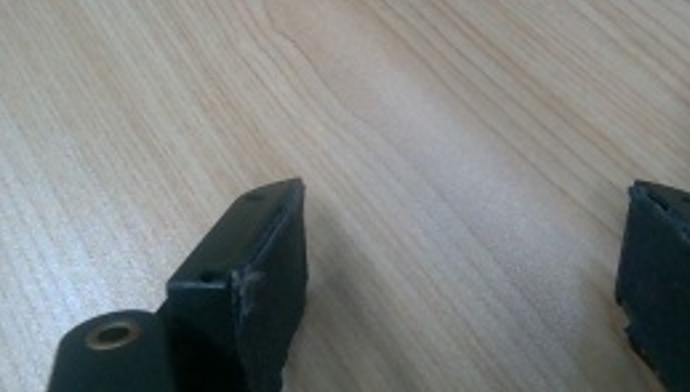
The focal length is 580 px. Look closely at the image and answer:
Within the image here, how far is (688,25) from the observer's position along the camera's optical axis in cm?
13.5

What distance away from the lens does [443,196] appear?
0.386 ft

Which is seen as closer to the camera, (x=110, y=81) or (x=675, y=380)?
(x=675, y=380)

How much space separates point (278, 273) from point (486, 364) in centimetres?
4.3

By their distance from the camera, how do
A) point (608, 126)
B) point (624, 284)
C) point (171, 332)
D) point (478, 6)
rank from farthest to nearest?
1. point (478, 6)
2. point (608, 126)
3. point (624, 284)
4. point (171, 332)

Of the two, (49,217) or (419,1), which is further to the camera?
(419,1)

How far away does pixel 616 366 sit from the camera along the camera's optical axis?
0.319ft

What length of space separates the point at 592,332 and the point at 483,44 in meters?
0.072

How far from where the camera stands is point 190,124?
0.133 m

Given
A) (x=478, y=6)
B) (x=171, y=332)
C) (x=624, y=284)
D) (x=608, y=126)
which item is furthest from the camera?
(x=478, y=6)

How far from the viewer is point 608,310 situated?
102mm

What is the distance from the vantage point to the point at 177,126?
0.437ft

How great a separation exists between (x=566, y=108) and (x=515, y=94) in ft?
0.038

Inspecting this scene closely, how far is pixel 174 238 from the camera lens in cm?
11.9

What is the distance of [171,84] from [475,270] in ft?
0.270

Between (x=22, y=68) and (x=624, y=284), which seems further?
(x=22, y=68)

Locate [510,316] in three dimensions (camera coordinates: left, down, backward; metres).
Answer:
(-0.031, 0.022, -0.104)

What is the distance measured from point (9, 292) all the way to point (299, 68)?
0.246 ft

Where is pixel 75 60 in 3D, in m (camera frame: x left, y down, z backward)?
(0.064, -0.033, -0.146)

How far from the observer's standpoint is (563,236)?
0.362 feet

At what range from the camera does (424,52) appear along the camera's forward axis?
0.137m

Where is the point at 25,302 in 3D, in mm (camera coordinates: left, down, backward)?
(60, 20, -116)
